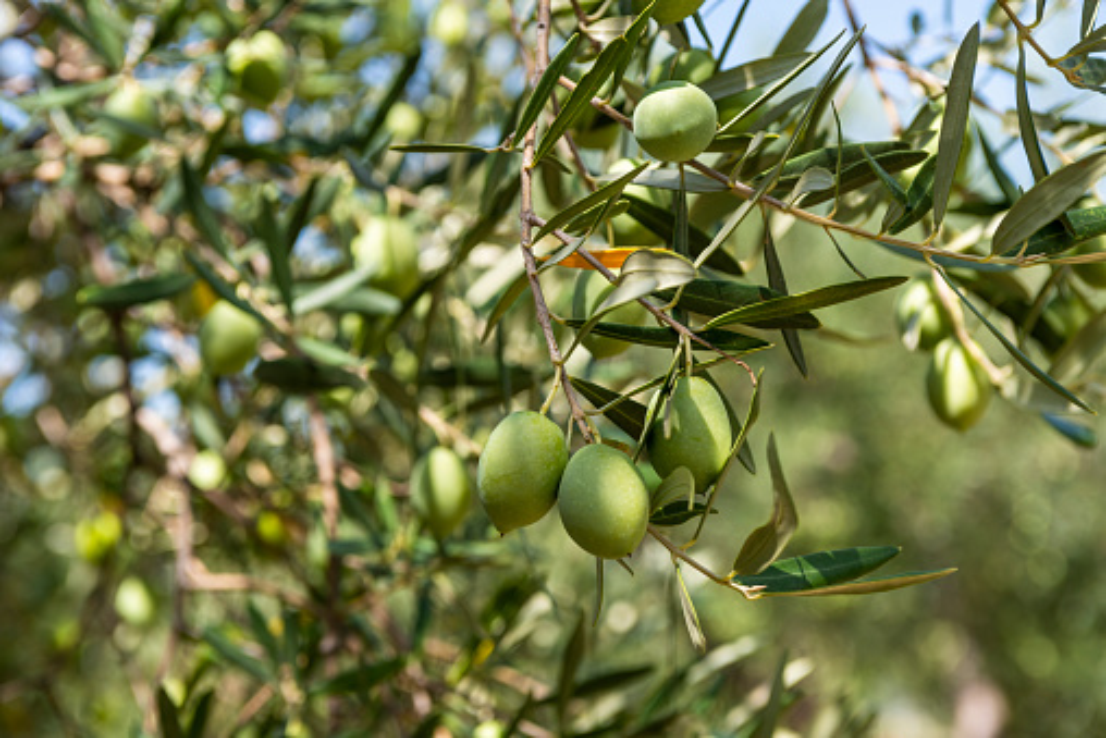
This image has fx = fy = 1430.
Query: Need depth of the narrow green leaf near <673, 338> from the camera. I need it in meters. A rough figure will do. Answer in a sentence.
Result: Relative to the camera, the narrow green leaf near <673, 338> sits at a depth of 0.31m.
Query: What is the distance between the narrow green leaf near <673, 338> and the cluster of green olives near <599, 471>, measured point to point in meters? A rough figure will do. Answer in a sentence.
Result: A straight line from the narrow green leaf near <673, 338> to the cluster of green olives near <599, 471> would be 0.04m long.
Query: Estimate how far from the lens the unripe olive near <521, 469> is. I need it in meters. A rough figure will do. Tell me briefly.
Result: The camera depth at the unripe olive near <521, 469> is 0.29m.
